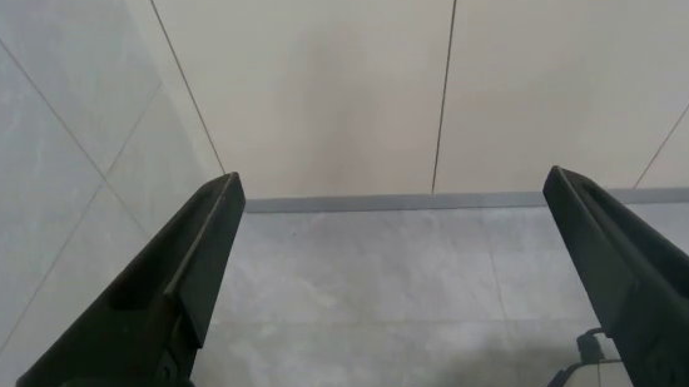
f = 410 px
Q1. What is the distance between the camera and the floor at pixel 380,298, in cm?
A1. 76.6 cm

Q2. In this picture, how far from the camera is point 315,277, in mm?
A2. 802 mm

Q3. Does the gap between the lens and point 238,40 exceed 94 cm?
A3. no

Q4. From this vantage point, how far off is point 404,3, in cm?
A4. 50.7 cm

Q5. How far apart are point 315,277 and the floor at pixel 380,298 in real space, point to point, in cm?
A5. 13.4 cm

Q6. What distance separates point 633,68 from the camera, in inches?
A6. 22.6 in

